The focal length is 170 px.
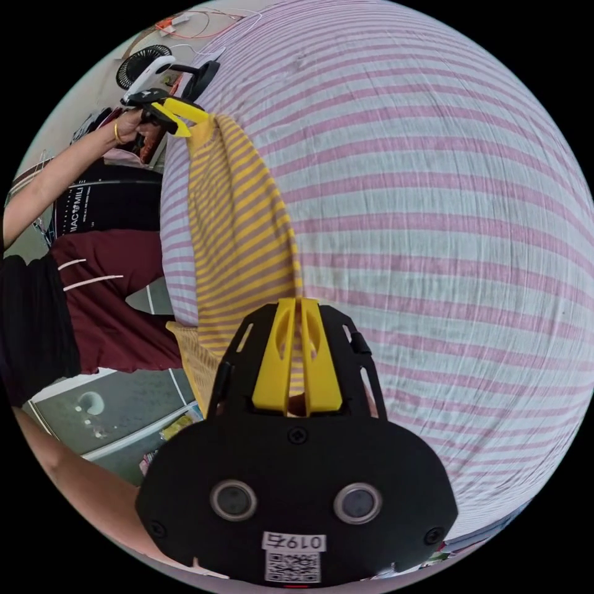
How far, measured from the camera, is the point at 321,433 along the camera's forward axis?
1.78 inches

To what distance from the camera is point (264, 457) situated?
0.038m

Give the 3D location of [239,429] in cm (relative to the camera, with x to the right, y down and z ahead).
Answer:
(-1.9, 4.0, 4.6)

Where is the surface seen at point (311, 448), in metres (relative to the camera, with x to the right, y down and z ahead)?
(0.004, 0.043, 0.041)

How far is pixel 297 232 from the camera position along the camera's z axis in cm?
13.0

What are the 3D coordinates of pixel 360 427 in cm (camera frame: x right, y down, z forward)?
(2.0, 4.0, 4.6)

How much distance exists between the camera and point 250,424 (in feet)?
0.155

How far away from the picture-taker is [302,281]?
0.140 meters

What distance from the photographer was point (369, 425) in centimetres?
4.6

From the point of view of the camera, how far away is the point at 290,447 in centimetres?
4.1

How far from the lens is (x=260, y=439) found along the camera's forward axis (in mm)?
43

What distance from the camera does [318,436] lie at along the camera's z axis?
4.4 centimetres
